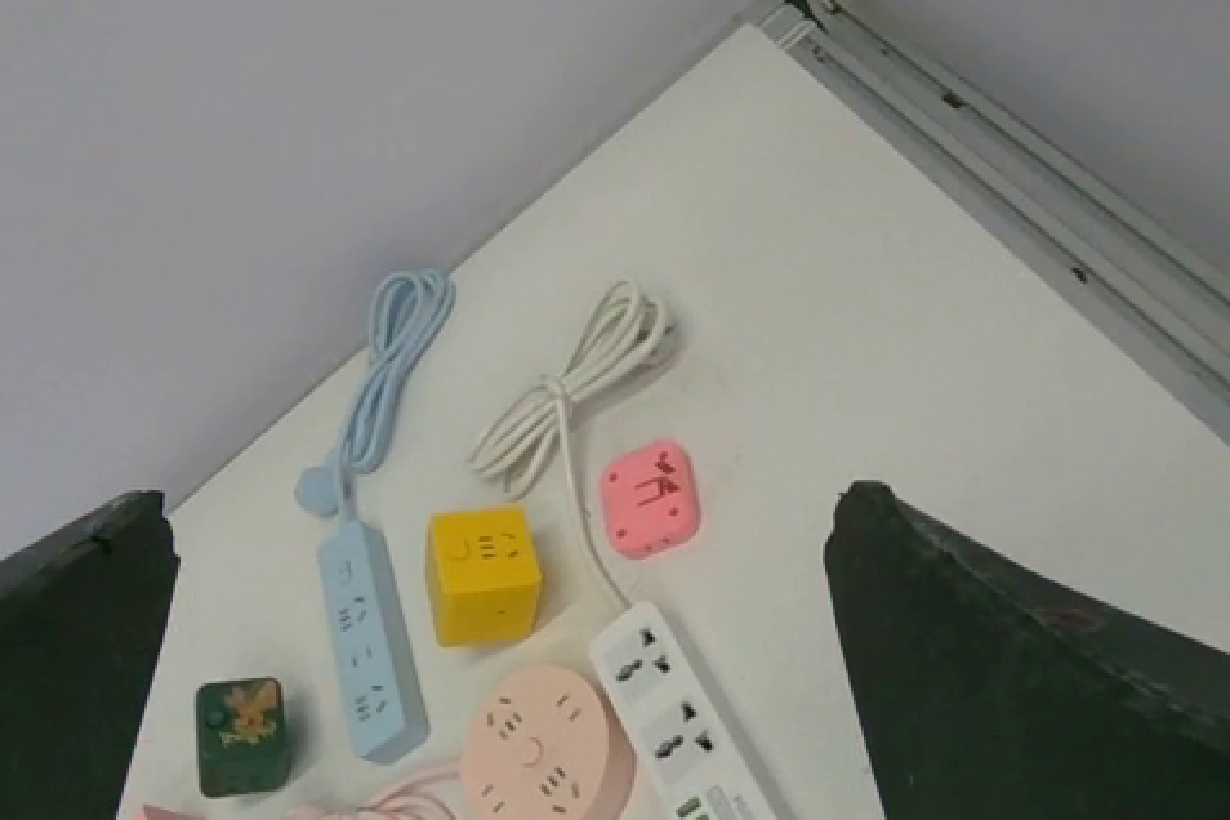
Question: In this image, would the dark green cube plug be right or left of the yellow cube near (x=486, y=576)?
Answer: left

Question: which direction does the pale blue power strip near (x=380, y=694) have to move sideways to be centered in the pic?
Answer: right

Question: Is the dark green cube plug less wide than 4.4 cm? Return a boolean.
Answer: false

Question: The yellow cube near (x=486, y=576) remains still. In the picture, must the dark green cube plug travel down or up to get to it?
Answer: up

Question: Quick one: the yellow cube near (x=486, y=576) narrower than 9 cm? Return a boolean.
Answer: true

